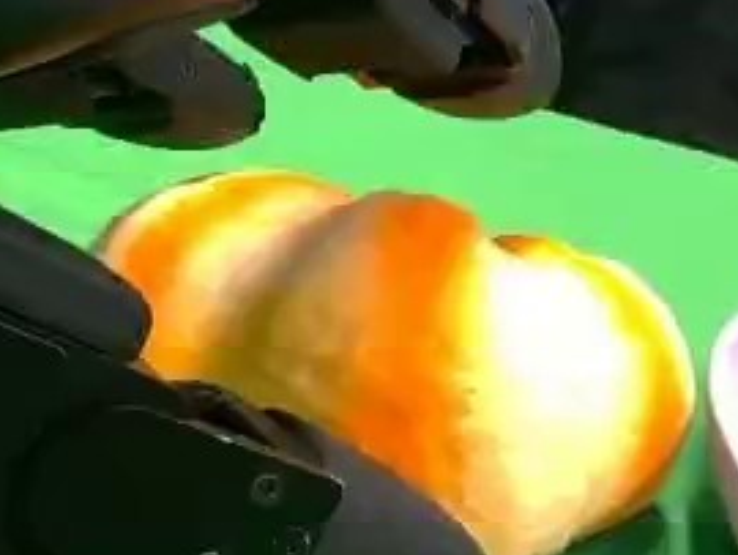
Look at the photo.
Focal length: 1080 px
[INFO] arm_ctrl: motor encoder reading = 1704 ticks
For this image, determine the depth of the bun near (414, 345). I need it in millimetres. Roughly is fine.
about 139 millimetres
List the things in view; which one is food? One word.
Bun
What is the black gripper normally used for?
Grasping and holding objects
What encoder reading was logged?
1704 ticks
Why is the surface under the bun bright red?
The surface is actually green, not red.
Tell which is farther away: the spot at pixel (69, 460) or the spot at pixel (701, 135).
the spot at pixel (701, 135)
